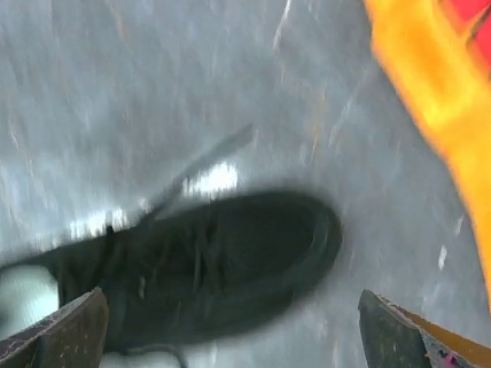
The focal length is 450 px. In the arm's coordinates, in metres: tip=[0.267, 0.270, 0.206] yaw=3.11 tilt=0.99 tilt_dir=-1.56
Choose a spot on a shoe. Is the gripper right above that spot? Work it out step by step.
Shoe: pixel (205, 273)
Going straight down, the gripper lands at: (248, 301)
Error right in the image ≈ -0.024 m
Error up in the image ≈ 0.017 m
Image right, in the arm's axes = (cos(yaw), sin(yaw)) = (cos(3.11), sin(3.11)) = (-1.000, 0.032)
Image up, in the arm's axes = (-sin(yaw), cos(yaw)) = (-0.032, -1.000)
Move = error right × image right + error up × image up = -0.024 × (-1.000, 0.032) + 0.017 × (-0.032, -1.000) = (0.023, -0.018) m
Target = tip + move = (0.267, 0.270) + (0.023, -0.018) = (0.290, 0.252) m
Distance to move = √(0.023² + (-0.018)²) = 0.029 m
Lined up (within 0.02 m)? 0.029 ≥ 0.02, so no
